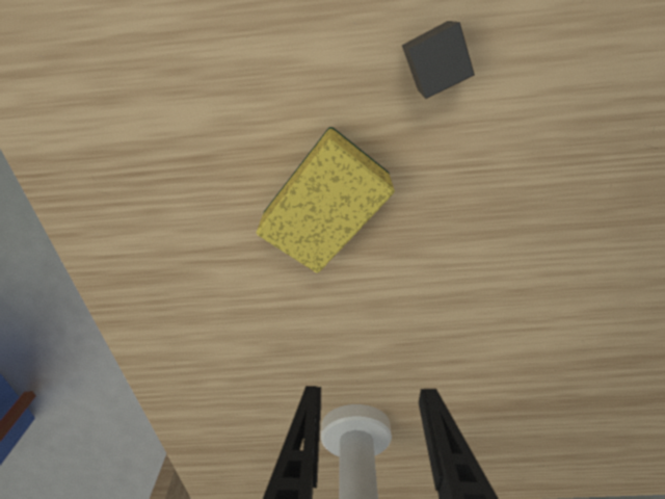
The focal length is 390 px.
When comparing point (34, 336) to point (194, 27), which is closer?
point (194, 27)

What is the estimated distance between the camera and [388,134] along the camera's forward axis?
31.3 cm

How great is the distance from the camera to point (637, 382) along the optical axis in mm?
461

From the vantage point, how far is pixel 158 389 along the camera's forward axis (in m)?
0.48

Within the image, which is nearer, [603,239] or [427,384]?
[603,239]

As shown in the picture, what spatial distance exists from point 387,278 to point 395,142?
13.5cm

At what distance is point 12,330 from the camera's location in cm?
134.9

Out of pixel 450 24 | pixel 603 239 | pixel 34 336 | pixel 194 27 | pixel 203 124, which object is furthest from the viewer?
pixel 34 336

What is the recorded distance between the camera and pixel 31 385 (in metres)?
1.50

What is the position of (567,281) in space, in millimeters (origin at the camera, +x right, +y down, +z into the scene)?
(233, 31, 386)

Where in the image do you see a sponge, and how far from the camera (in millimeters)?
[325,201], 301 millimeters

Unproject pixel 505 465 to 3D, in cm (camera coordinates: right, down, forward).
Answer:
(24.6, 30.7, 55.6)

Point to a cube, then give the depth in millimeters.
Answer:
(439, 58), 253 millimeters

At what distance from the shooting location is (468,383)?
46.6cm

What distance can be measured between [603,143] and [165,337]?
1.502ft

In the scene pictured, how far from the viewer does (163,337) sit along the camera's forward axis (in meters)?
0.43

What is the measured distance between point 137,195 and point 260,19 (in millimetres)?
181

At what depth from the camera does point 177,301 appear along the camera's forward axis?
15.99 inches

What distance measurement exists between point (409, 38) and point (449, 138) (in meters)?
0.08
